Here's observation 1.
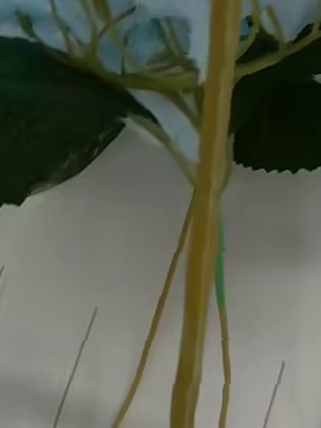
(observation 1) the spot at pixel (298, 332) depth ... 29.3 cm.
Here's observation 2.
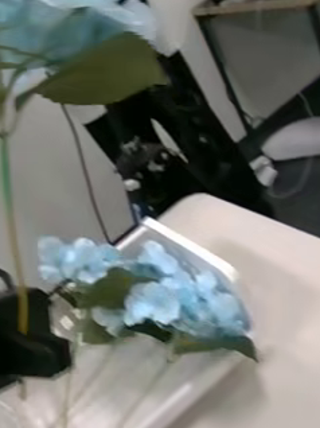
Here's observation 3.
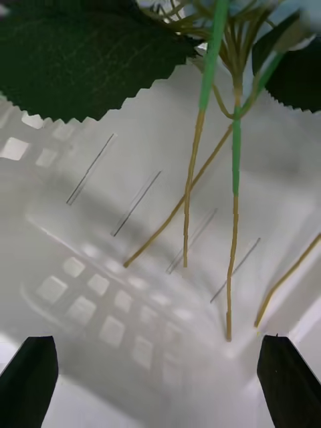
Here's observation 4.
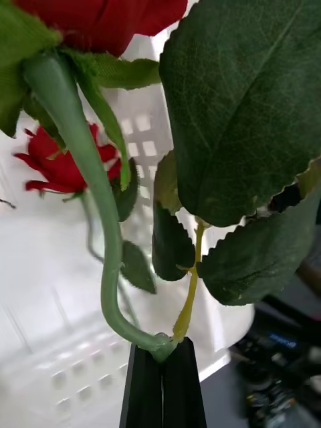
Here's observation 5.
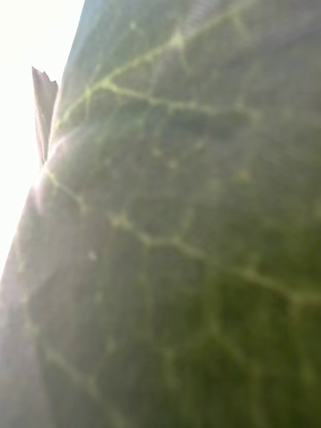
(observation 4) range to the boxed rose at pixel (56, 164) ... 25.5 cm.
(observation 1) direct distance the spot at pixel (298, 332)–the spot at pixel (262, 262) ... 4.4 cm.
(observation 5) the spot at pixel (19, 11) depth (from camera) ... 19.2 cm.
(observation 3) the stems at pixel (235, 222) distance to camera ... 23.2 cm.
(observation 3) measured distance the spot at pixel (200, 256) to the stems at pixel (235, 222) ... 4.2 cm.
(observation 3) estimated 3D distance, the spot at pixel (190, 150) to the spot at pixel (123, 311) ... 14.6 cm.
